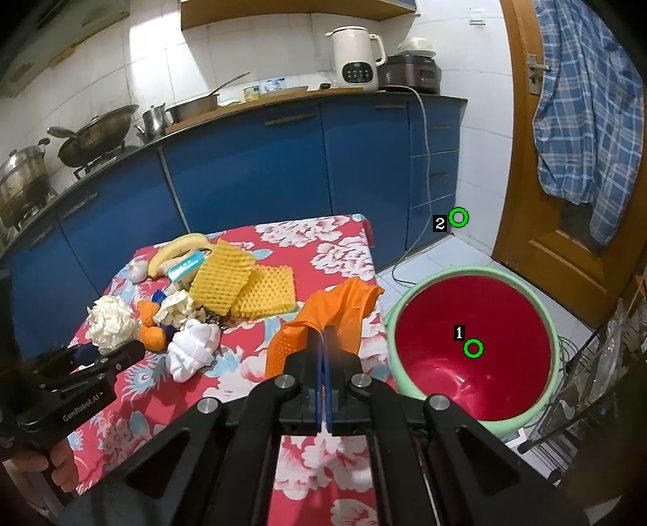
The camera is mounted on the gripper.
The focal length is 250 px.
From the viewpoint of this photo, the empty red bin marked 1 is 39 centimetres away.
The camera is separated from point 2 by 124 centimetres.
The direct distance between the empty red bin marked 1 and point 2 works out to 107 centimetres.
